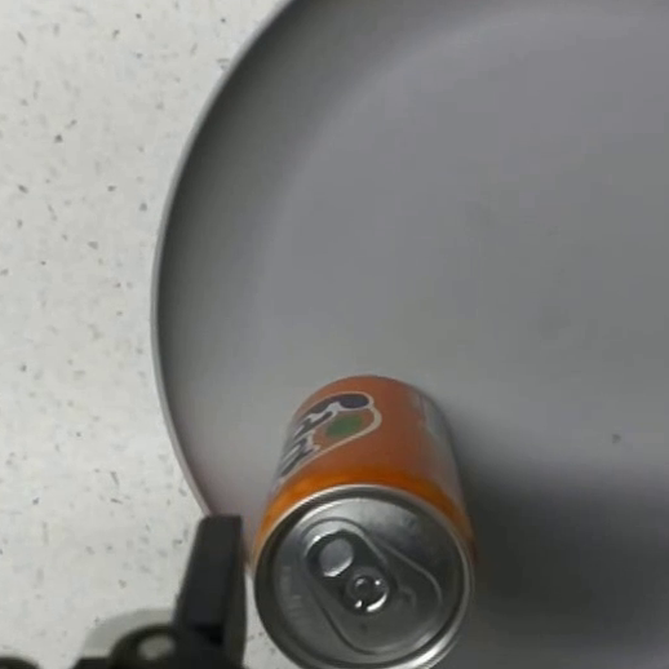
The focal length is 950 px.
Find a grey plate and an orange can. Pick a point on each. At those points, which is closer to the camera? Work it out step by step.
Grey plate: at (607, 209), depth: about 29.9 cm
Orange can: at (367, 532), depth: about 22.5 cm
Compare the depths: 22.5 < 29.9
Closer: orange can
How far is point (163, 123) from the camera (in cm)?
29.4
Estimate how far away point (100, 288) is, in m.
0.31
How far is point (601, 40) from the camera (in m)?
0.28
